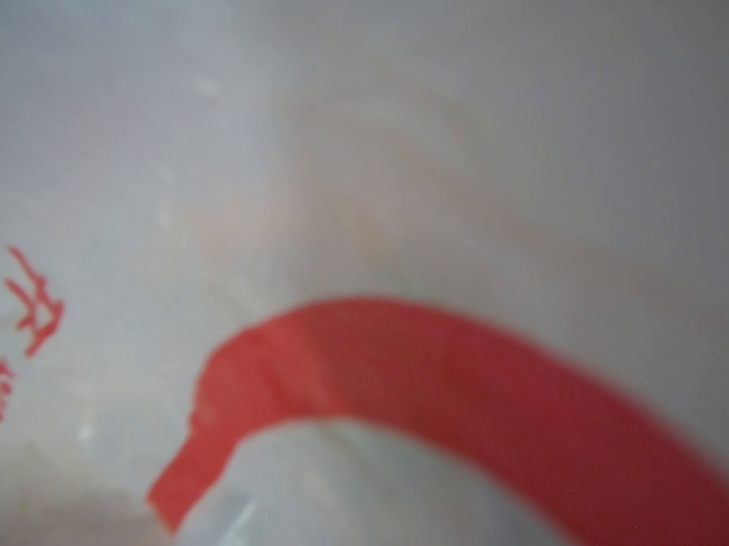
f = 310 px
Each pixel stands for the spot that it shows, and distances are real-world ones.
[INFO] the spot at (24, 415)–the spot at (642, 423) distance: 0.292 metres.
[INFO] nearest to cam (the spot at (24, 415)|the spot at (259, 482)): The spot at (259, 482).
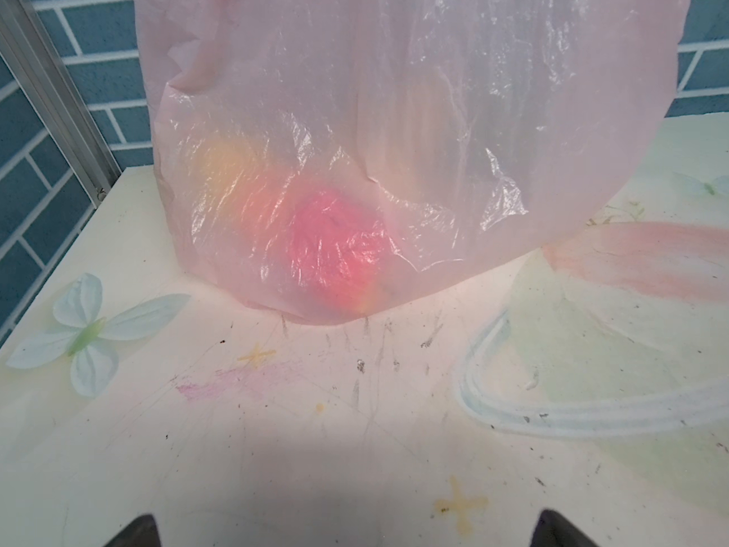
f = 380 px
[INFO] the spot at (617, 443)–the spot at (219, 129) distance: 0.259 metres.
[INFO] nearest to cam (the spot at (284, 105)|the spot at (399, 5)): The spot at (399, 5).
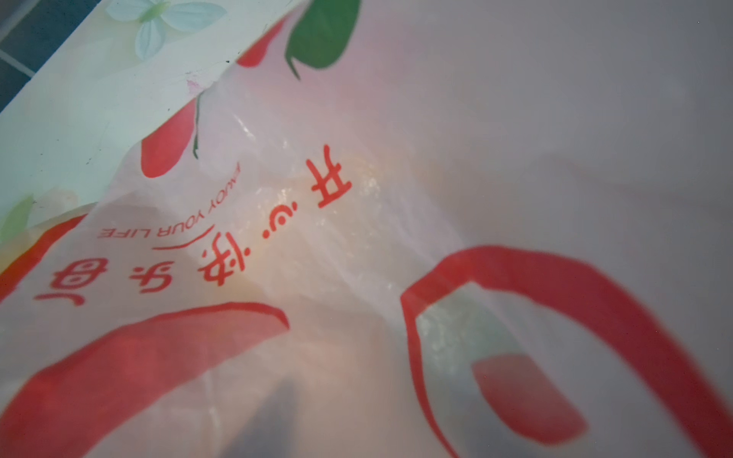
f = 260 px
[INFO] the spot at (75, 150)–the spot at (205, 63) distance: 0.124 metres.
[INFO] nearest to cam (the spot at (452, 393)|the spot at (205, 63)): The spot at (452, 393).
